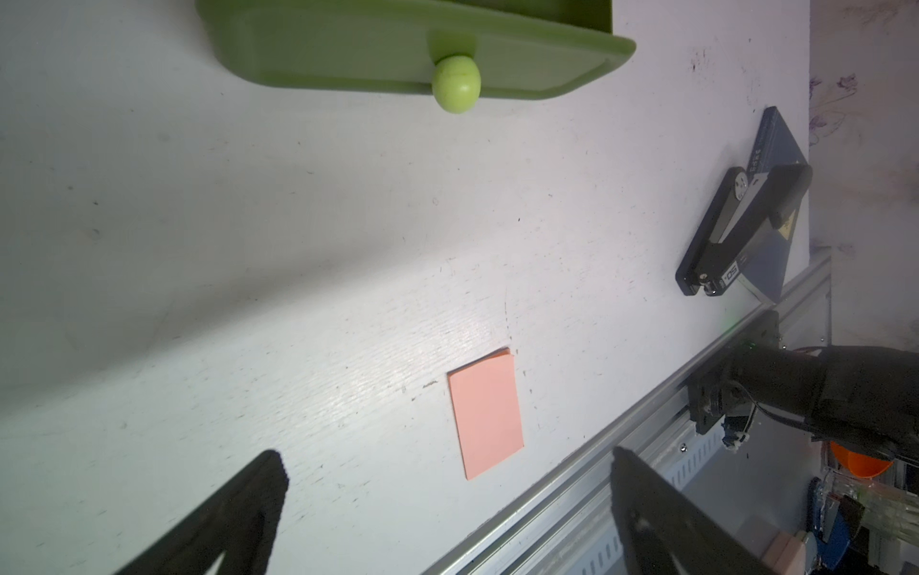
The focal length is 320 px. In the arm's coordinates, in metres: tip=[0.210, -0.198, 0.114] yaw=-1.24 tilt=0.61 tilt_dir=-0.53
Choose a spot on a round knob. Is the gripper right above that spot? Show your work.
Round knob: pixel (457, 80)
Going straight down, the gripper lands at: (369, 362)
Error right in the image ≈ 0.033 m
Error up in the image ≈ 0.135 m
Image right, in the arm's axes = (cos(yaw), sin(yaw)) = (cos(-1.24), sin(-1.24)) = (0.325, -0.946)
Image up, in the arm's axes = (-sin(yaw), cos(yaw)) = (0.946, 0.325)
Move = error right × image right + error up × image up = 0.033 × (0.325, -0.946) + 0.135 × (0.946, 0.325) = (0.138, 0.013) m
Target = tip + move = (0.210, -0.198) + (0.138, 0.013) = (0.348, -0.185) m
Distance to move = √(0.138² + 0.013²) = 0.139 m
Lined up (within 0.02 m)? 0.139 ≥ 0.02, so no
